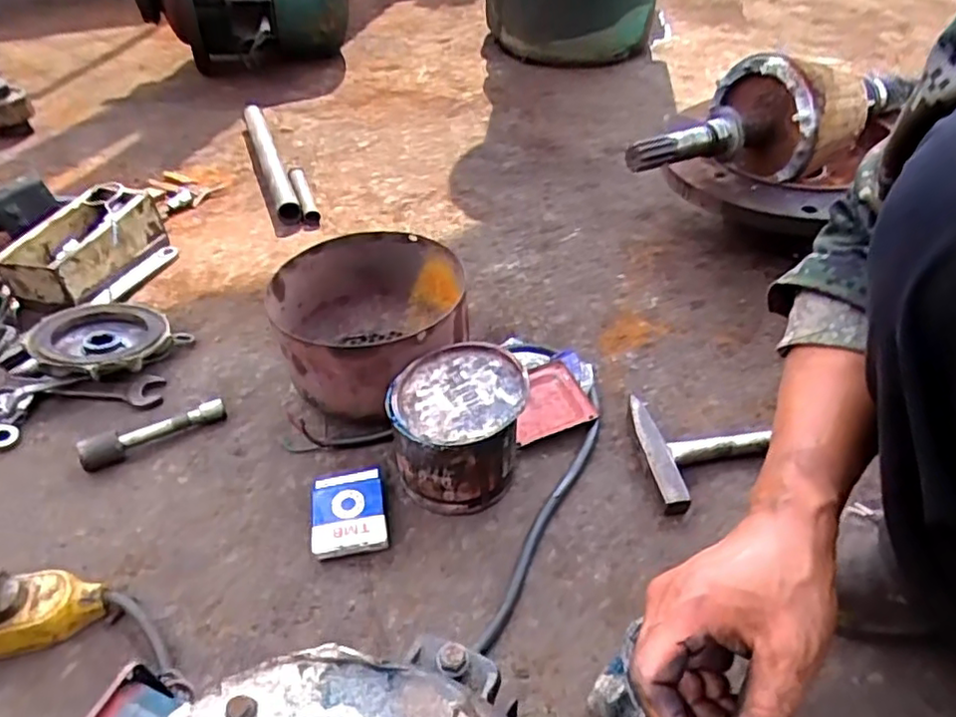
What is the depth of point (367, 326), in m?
0.643
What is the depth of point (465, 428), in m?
0.568
